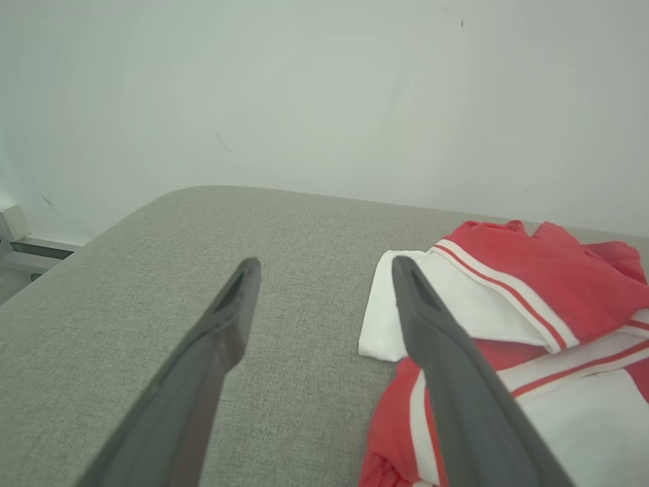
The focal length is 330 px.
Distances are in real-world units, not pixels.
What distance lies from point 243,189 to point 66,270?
0.248m

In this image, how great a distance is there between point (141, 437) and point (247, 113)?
62.6cm

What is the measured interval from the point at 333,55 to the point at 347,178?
20.9 centimetres

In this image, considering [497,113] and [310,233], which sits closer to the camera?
[310,233]

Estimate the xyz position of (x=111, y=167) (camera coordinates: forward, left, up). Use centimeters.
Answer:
(68.5, 45.2, 16.2)

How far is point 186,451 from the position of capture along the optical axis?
58mm

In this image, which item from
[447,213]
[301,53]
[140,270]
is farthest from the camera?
[301,53]

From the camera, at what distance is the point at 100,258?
0.324 metres

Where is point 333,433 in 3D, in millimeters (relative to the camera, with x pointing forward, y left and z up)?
(184, -5, -110)

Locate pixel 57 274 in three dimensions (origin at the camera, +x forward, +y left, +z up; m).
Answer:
(0.305, 0.259, -0.030)

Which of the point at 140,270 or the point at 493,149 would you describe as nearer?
the point at 140,270

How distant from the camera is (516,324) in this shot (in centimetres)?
20.5

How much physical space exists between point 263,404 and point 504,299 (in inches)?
6.83

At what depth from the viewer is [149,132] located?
2.106 ft

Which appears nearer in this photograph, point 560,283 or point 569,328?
point 569,328

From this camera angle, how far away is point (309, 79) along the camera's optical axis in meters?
0.571

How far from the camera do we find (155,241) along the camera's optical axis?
34.7 centimetres

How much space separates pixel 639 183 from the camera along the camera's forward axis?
0.573 meters

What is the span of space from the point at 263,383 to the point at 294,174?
0.497 metres

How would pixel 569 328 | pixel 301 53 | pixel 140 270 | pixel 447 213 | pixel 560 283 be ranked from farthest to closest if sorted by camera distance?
1. pixel 301 53
2. pixel 447 213
3. pixel 140 270
4. pixel 560 283
5. pixel 569 328

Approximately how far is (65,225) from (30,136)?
0.209 metres

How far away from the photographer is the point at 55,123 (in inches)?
25.81

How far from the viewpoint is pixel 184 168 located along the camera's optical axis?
666 mm
